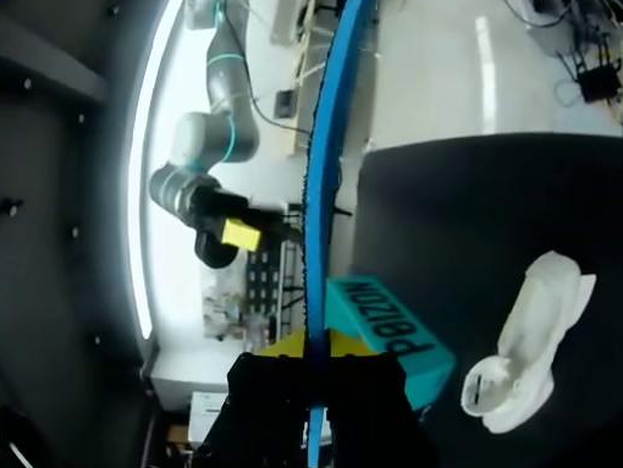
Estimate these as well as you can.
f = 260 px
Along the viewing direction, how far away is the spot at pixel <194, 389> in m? 2.80 meters
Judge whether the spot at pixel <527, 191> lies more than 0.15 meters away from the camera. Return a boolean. True
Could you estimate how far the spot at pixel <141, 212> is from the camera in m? 2.69 meters
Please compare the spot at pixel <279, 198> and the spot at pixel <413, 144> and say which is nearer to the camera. The spot at pixel <413, 144>
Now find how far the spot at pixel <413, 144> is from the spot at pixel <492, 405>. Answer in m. 0.58 meters
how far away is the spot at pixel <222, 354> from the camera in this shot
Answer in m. 3.39 meters
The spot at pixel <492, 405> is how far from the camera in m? 0.19 meters
